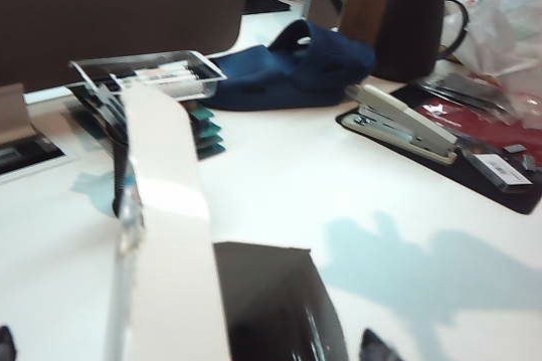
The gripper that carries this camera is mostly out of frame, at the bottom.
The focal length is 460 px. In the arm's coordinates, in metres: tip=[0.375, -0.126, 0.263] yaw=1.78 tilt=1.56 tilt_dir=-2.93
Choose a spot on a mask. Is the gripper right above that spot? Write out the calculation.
Mask: pixel (277, 331)
Where the gripper would land: (184, 344)
Offset right in the picture ≈ 0.032 m
Offset up in the picture ≈ 0.074 m
Picture right, in the arm's axes = (cos(yaw), sin(yaw)) = (cos(1.78), sin(1.78)) = (-0.208, 0.978)
Picture up, in the arm's axes = (-sin(yaw), cos(yaw)) = (-0.978, -0.208)
Move = offset right × picture right + offset up × picture up = 0.032 × (-0.208, 0.978) + 0.074 × (-0.978, -0.208) = (-0.079, 0.016) m
Goal = tip + move = (0.375, -0.126) + (-0.079, 0.016) = (0.296, -0.110) m
Length of the move = √((-0.079)² + 0.016²) = 0.081 m
Lined up (within 0.02 m)? 0.081 ≥ 0.02, so no
